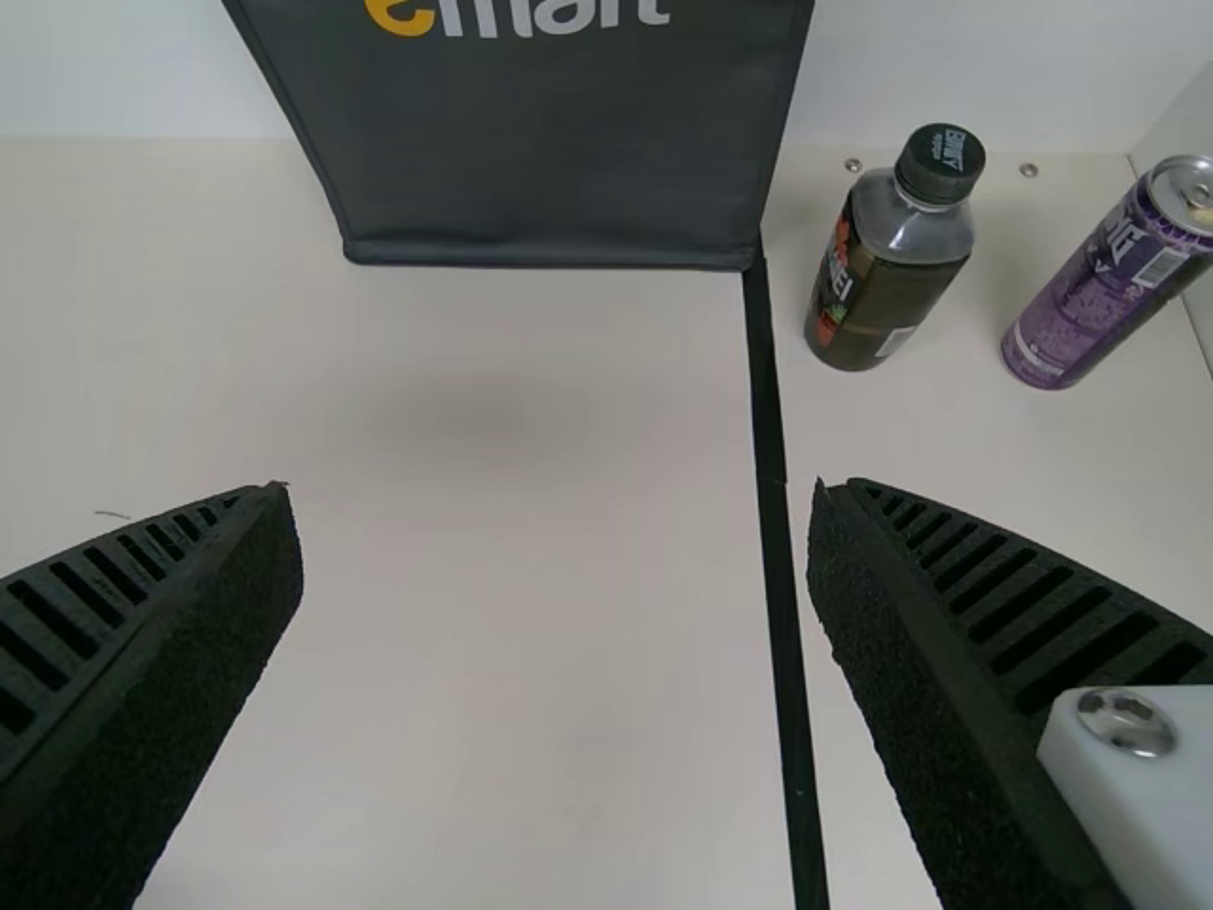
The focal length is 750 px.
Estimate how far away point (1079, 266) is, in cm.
43.7
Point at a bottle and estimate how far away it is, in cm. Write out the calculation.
Location: (891, 256)
Opposite edges: (837, 224), (958, 272)
Size in the image = √((958 - 837)² + (272 - 224)²) = 130 px
Real size ≈ 7.2 cm
Distance from the camera = focal length × real size / size in the image = 750 × 7.2 / 130 = 41.5 cm
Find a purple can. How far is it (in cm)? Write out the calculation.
Location: (1107, 275)
Opposite edges: (1084, 241), (1161, 309)
Size in the image = √((1161 - 1084)² + (309 - 241)²) = 103 px
Real size ≈ 5.6 cm
Distance from the camera = focal length × real size / size in the image = 750 × 5.6 / 103 = 40.8 cm
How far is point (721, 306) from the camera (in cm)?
53.4
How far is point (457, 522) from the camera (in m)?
0.459
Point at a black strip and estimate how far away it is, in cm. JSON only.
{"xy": [778, 550], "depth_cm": 45.6}
